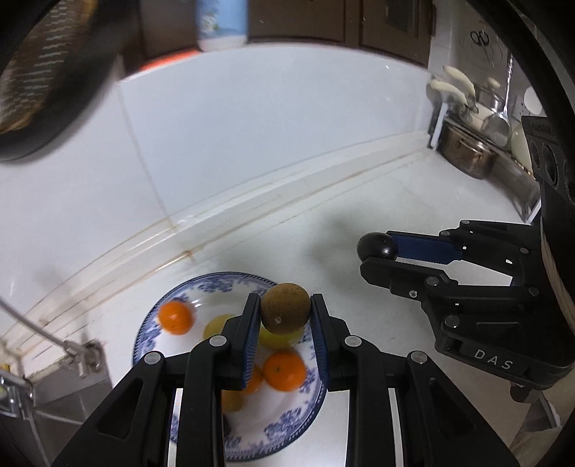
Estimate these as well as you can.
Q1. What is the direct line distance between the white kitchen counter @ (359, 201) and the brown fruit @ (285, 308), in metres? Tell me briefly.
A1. Close to 0.309 meters.

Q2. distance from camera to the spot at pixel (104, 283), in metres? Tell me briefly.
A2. I'd say 0.234 meters.

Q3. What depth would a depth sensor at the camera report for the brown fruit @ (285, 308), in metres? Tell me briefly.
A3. It's about 0.107 meters away.

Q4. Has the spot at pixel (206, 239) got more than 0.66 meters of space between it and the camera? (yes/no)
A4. no

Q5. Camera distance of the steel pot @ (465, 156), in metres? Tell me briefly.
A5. About 0.428 meters.

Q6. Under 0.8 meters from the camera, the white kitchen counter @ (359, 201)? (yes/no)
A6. yes

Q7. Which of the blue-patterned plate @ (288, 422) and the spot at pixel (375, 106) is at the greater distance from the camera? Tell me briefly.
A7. Farther: the spot at pixel (375, 106)

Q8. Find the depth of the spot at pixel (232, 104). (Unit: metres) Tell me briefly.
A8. I'd estimate 0.211 meters.

